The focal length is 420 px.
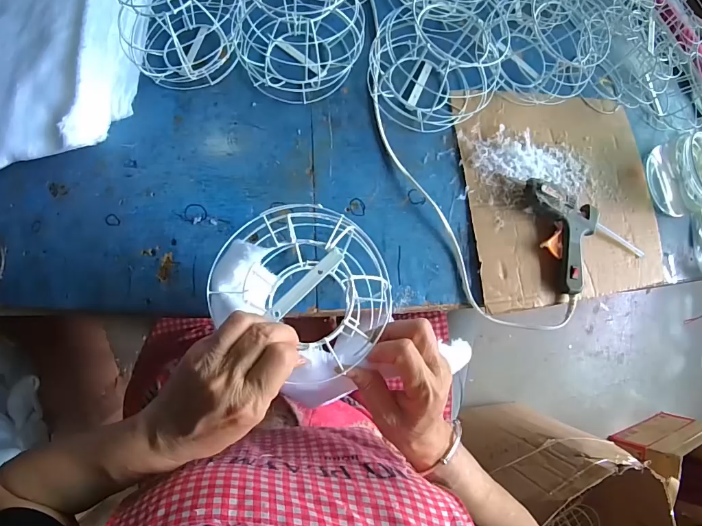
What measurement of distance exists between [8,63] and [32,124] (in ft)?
0.34

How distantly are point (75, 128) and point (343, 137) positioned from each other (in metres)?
0.30

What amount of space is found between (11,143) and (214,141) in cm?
24.1

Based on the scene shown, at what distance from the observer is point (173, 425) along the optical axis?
0.776ft

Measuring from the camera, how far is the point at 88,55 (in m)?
0.35

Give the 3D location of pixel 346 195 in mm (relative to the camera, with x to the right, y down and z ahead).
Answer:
(-4, -72, 448)

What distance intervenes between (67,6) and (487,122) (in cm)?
53.5

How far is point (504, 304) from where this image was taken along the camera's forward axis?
447 millimetres

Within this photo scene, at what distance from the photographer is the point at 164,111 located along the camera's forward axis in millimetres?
428

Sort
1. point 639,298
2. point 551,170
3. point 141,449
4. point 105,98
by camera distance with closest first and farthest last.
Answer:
point 141,449, point 105,98, point 551,170, point 639,298

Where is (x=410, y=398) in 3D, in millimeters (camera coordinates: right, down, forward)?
(41, 92, 276)

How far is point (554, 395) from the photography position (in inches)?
45.43

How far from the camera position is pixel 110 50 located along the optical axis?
0.38 metres

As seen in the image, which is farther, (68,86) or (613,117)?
(613,117)

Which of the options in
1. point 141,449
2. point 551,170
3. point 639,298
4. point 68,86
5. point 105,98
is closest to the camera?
point 141,449

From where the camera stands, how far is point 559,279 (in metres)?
0.46

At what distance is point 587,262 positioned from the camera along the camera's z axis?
478mm

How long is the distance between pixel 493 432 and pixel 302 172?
688 mm

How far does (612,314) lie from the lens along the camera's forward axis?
1.20m

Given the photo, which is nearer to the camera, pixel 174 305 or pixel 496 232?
pixel 174 305

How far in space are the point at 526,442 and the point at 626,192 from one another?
0.51m

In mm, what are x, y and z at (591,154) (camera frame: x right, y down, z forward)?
(329, -140, 494)
